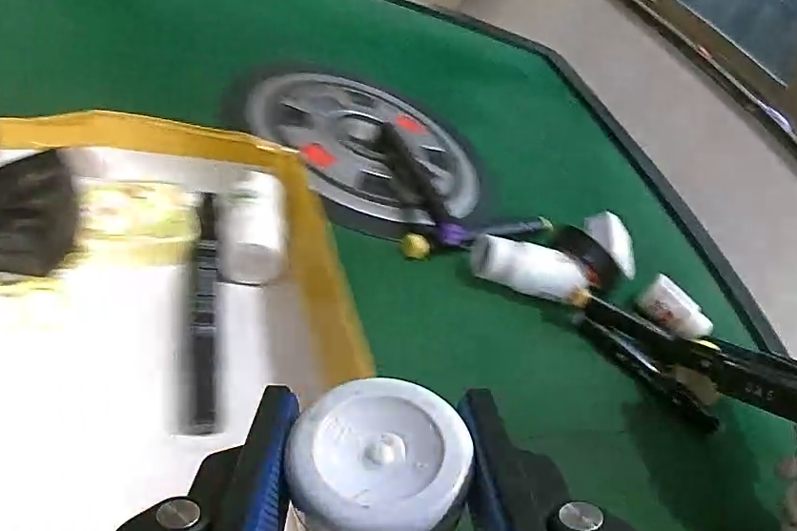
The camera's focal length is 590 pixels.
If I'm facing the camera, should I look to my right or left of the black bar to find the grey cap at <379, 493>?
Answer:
left
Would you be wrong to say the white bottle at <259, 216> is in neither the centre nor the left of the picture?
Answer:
yes
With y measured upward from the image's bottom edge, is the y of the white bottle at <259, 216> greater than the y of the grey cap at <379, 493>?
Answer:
yes
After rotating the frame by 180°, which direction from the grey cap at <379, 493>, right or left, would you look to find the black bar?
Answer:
right
